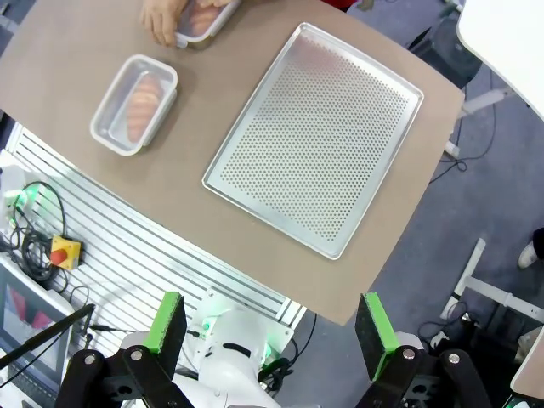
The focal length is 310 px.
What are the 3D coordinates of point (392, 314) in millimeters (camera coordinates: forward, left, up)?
(1490, -633, -556)

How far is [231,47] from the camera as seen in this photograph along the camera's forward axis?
1.899ft

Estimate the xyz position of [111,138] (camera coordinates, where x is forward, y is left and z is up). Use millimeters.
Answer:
(569, 336, 150)

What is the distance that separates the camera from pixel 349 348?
1.494 metres

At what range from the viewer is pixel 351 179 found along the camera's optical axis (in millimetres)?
591

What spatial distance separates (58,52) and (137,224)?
51.1cm

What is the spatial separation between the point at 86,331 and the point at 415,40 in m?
1.867

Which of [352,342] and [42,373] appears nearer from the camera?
[42,373]

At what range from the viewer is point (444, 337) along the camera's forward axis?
1.450 meters

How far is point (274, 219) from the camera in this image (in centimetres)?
59.3

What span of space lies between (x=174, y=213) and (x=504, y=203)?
1810mm

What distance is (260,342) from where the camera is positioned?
669 mm

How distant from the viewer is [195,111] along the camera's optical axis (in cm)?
58.4

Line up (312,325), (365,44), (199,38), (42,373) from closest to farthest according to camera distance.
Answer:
1. (199,38)
2. (365,44)
3. (42,373)
4. (312,325)

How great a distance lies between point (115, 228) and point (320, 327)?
1145 millimetres

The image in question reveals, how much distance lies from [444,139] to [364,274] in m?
0.343

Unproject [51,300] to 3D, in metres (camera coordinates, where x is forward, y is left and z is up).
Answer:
(0.667, 0.611, -0.249)

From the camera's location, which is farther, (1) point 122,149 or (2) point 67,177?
(2) point 67,177

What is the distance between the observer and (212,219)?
23.39 inches

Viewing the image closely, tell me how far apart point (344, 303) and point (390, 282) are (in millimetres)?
1006

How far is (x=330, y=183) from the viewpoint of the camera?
1.939ft

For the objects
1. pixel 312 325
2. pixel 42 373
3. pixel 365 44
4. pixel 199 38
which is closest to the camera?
pixel 199 38

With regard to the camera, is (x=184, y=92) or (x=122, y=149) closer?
(x=122, y=149)
